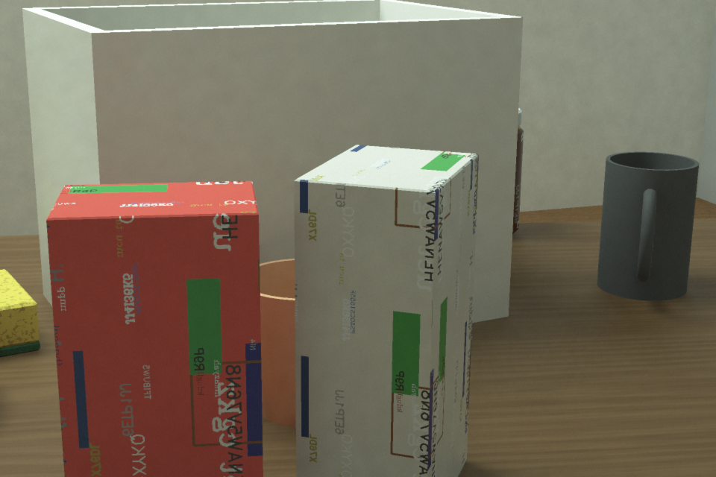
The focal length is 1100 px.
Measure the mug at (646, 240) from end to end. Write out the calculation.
True size ≈ 12.5 cm
Edge pixels: (642, 300), (653, 152)
Size in pixels = √((653 − 642)² + (300 − 152)²) = 148 px
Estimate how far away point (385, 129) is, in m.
0.73
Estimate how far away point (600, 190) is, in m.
3.93
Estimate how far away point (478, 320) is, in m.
0.81
